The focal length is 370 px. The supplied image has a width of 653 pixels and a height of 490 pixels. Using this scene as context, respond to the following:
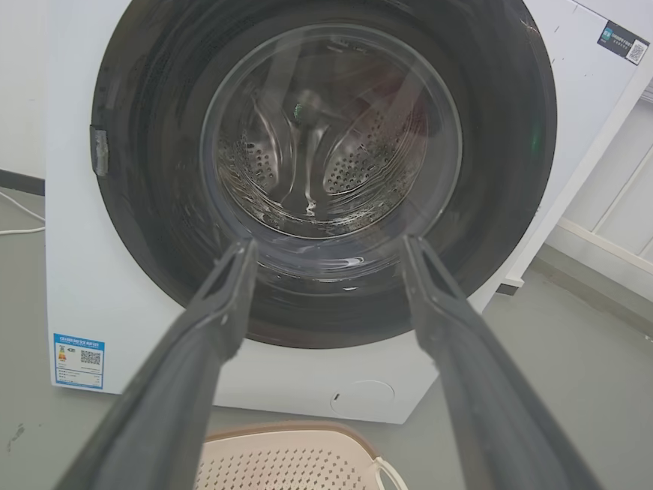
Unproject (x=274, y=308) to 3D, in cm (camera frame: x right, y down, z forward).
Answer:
(-6.9, 8.3, 49.8)

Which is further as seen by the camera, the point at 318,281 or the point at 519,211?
the point at 318,281

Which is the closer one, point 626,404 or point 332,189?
point 332,189

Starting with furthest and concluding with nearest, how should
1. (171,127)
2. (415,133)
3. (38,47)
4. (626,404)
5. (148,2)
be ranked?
1. (626,404)
2. (38,47)
3. (415,133)
4. (171,127)
5. (148,2)

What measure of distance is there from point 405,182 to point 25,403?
2.150ft

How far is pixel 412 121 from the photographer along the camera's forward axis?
44.2 centimetres

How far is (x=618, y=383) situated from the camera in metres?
1.120

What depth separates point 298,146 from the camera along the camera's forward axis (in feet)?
1.529

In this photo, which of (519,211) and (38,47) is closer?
(519,211)

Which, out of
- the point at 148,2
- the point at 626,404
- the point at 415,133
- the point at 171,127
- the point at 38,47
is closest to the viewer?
the point at 148,2

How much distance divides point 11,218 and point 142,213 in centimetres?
74.6

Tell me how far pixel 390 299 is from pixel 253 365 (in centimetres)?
24.4

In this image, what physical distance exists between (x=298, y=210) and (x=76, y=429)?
46.6cm

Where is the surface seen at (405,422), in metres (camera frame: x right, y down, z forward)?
(0.161, 0.362, 0.766)

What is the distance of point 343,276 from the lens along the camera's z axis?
520 mm

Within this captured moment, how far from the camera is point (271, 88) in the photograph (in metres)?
0.411

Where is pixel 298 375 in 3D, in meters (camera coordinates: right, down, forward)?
(-0.046, 0.211, 0.611)

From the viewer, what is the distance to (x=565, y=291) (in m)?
1.580

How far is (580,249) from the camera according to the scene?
1.796 meters

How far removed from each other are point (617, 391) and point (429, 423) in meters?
0.722

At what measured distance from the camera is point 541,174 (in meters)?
0.408

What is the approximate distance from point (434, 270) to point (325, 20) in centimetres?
34.4

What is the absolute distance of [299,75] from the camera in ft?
1.330
